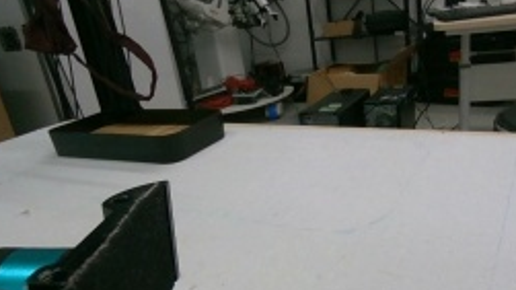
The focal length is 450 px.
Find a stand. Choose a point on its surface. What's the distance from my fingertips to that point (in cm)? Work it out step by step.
Where the fingertips would meet: pixel (341, 212), depth ≈ 11.2 cm
Stand: pixel (136, 136), depth ≈ 45.0 cm
Ahead = object depth − fingertip depth = 45.0 − 11.2 = 33.8 cm
Right of the fingertips ≈ -17.9 cm
Down from the fingertips ≈ -5.7 cm
Total distance = √(ahead² + right² + down²) = √(33.8² + (-17.9)² + (-5.7)²) = 38.7 cm
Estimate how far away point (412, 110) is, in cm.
197.2
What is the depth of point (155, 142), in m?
0.441
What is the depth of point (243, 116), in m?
3.105
